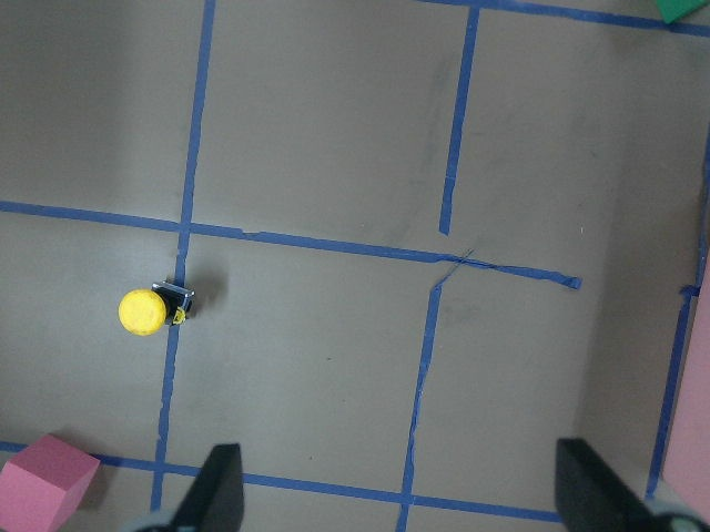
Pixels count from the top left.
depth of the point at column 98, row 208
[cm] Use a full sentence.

The distance between the lens and the point at column 98, row 208 is 48.7 centimeters.

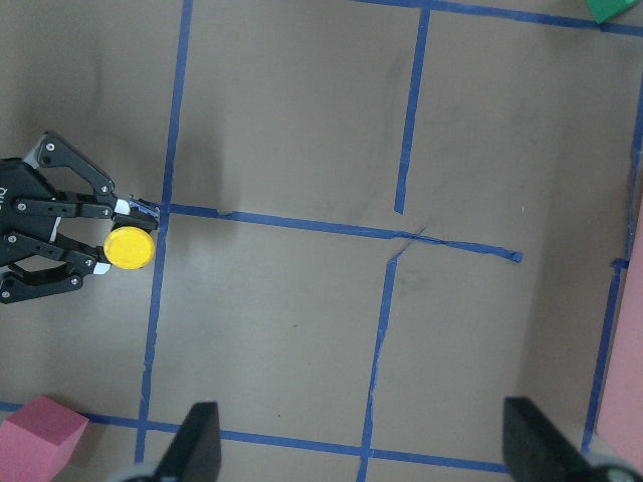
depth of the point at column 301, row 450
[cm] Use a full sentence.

The distance between the lens and the point at column 301, row 450 is 50.2 centimeters.

